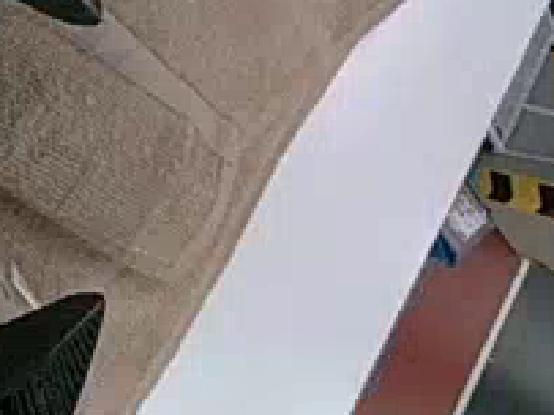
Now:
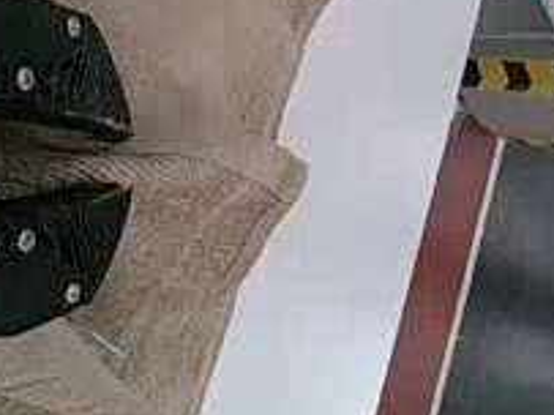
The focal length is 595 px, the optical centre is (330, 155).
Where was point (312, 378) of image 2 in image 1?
out of view
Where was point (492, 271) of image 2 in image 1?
[493, 393]
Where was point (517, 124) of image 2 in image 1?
[543, 250]
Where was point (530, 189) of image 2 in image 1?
[551, 318]
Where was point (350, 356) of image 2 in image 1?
out of view
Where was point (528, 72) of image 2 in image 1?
out of view
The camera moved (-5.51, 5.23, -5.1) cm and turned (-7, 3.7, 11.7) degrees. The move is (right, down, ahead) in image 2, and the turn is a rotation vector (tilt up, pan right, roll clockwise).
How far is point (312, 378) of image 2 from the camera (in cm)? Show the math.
Same point in image 1: out of view, so can't triangulate
Estimated depth ≈ 41.7 cm
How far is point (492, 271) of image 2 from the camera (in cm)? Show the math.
Same point in image 1: (493, 393)
Lens distortion: small
Corrected for the turn = (493, 393) rotated by (7, -3.7, -11.7) degrees = (483, 278)
Shift in x = 483 - 492 = -9 px, too small to triangulate
Estimated depth ≈ 331.0 cm
